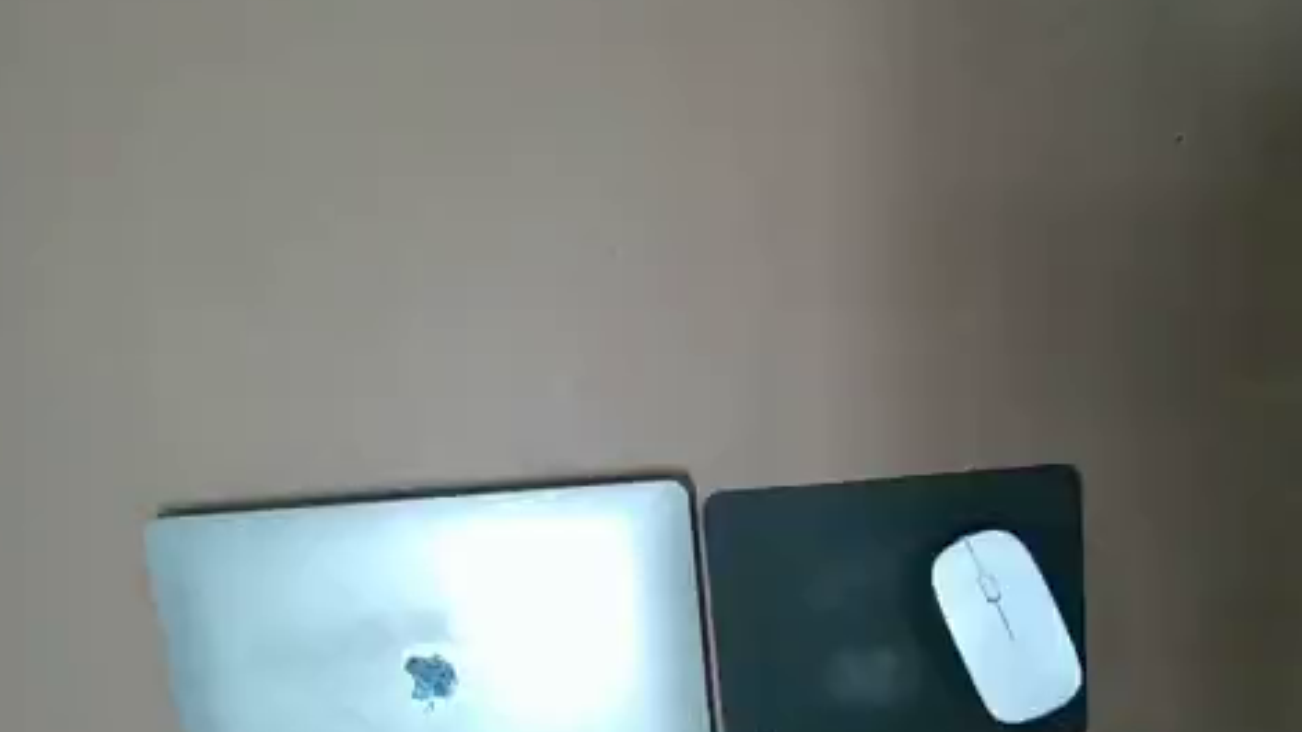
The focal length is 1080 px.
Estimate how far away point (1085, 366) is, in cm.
57.8
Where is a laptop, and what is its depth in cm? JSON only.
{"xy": [485, 661], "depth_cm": 60.4}
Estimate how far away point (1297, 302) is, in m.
0.570
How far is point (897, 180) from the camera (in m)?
0.562
